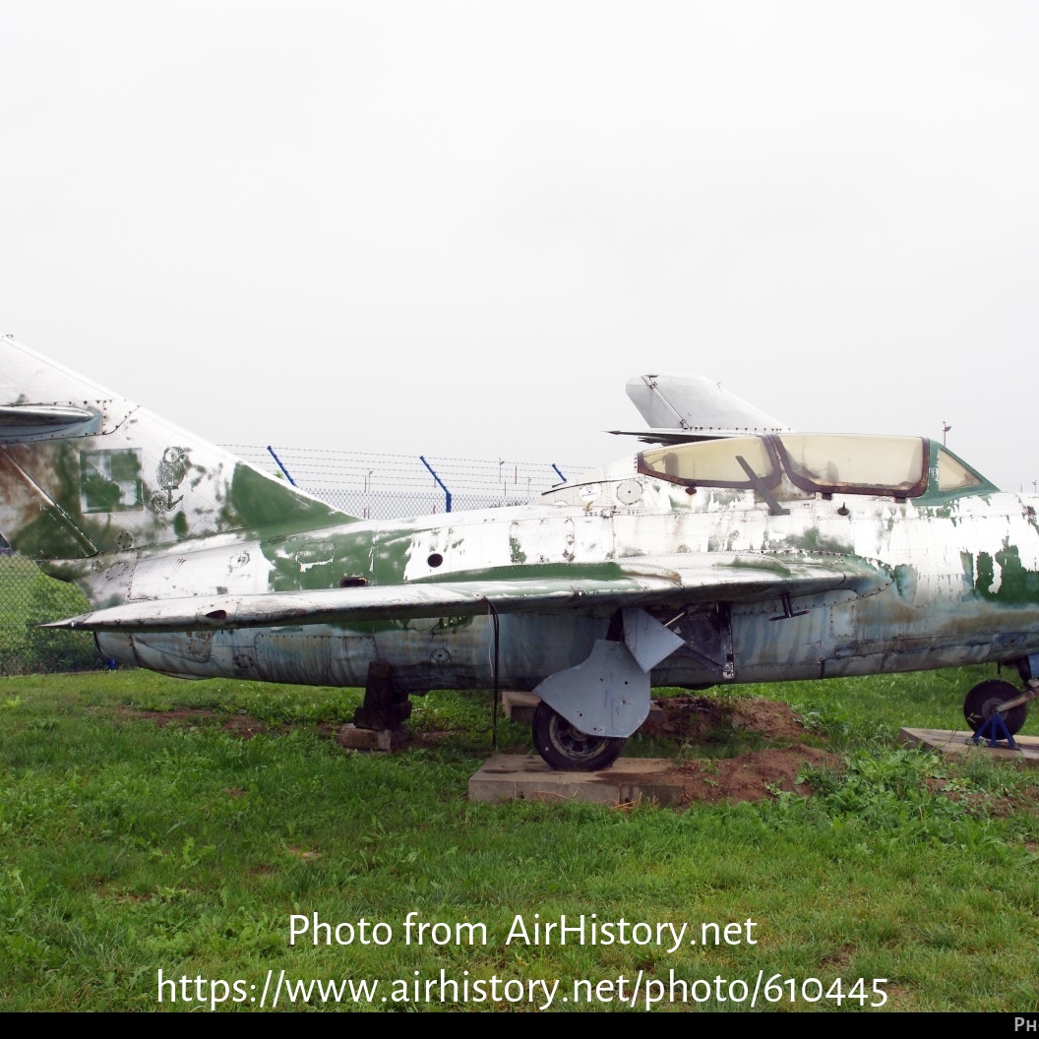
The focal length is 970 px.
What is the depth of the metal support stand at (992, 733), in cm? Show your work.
Edges: (970, 741), (1016, 741)
Real span ~ 35.3 cm
Span in the image = 1016 - 970 = 46 px
Distance = focal length * real span / span in the image = 970 * 35.3 / 46 = 744.4 cm
